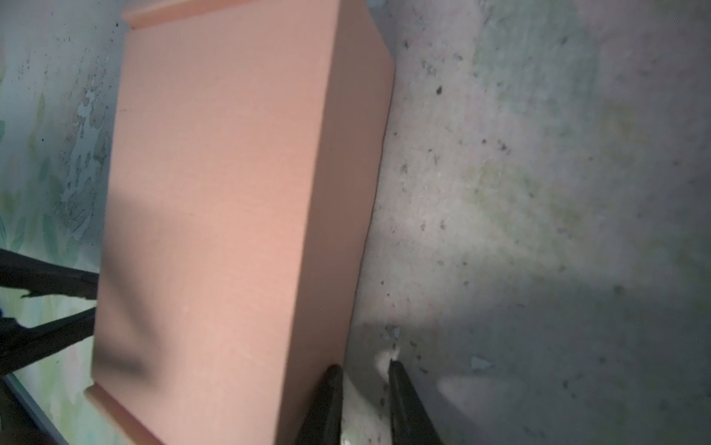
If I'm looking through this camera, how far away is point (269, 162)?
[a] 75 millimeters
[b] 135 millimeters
[a]
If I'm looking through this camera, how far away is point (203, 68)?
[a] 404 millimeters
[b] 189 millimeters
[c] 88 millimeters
[c]
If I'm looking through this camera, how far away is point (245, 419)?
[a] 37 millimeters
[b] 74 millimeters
[b]
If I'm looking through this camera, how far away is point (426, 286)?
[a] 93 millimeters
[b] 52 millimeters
[a]
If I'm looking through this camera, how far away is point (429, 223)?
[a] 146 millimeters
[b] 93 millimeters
[b]
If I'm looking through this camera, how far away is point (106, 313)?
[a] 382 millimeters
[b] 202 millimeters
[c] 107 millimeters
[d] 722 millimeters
[c]
